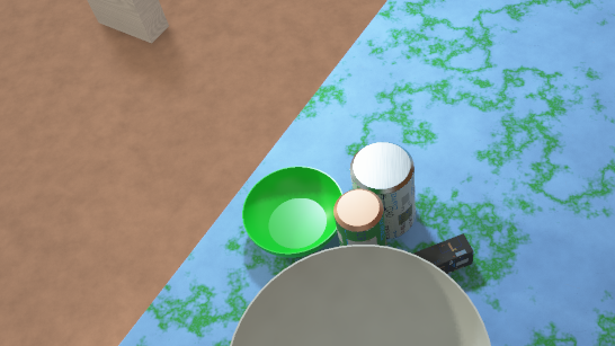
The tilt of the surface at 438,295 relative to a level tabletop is 70 degrees.
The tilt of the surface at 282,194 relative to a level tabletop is 37 degrees.
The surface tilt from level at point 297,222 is 0 degrees.
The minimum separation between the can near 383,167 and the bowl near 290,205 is 13 mm.
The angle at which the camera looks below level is 54 degrees.
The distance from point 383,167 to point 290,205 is 164 mm.
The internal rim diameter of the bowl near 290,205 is 124 mm.
